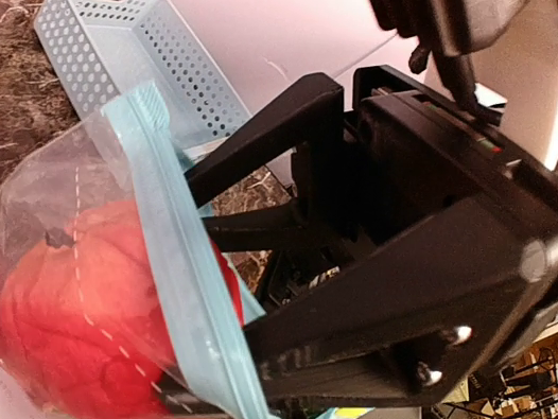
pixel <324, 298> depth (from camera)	2.5 in
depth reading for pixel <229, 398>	2.4 in
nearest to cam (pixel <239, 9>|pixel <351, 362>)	pixel <351, 362>
